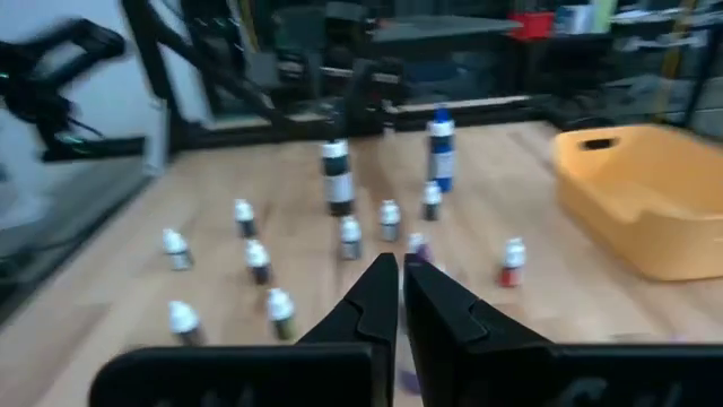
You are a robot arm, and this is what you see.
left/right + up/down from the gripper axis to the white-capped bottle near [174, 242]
left 0.215 m, down 0.117 m

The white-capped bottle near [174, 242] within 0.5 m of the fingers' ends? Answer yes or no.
yes

